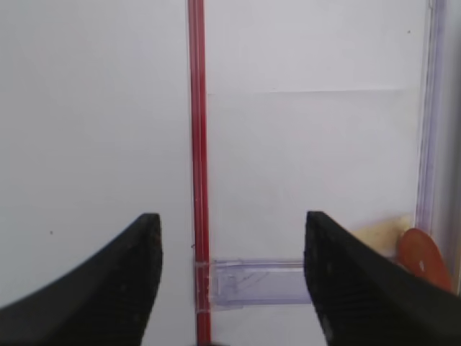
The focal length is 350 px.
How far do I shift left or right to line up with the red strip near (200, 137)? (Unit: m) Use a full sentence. The TCP must translate sideways to align with the red strip near (200, 137), by 0.022 metres to the left.
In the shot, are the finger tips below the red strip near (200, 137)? Yes.
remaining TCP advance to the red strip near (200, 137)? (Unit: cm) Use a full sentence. Measured along the approach axis, the fingertips are short of the red strip near (200, 137) by 13.9 centimetres.
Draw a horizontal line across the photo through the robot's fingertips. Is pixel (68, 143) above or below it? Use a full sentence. Pixel (68, 143) appears above the robot's fingertips in the photo.
